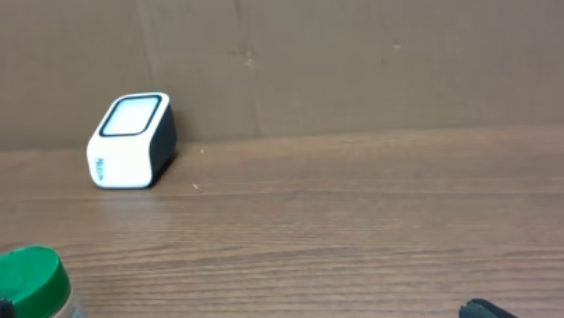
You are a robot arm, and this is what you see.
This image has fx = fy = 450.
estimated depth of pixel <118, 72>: 65.8 centimeters.
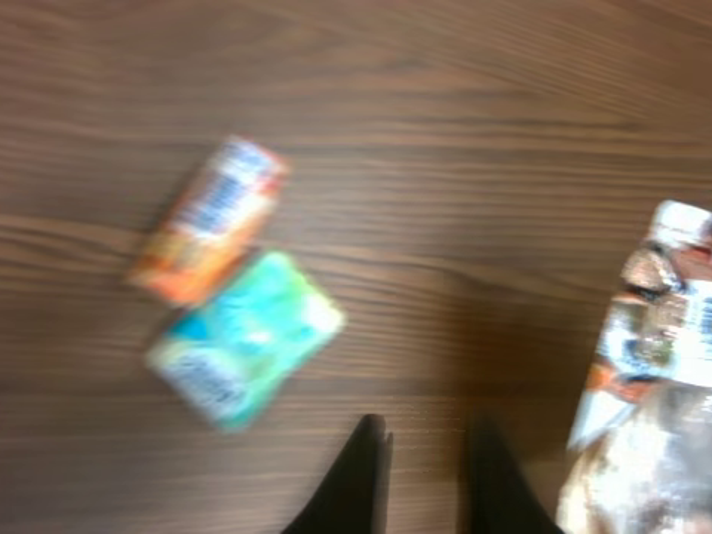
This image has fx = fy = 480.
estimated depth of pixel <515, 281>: 30.6 centimeters.
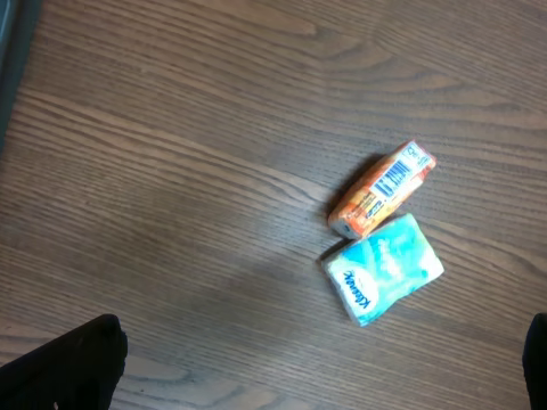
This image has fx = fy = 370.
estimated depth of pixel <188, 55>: 29.2 centimeters.
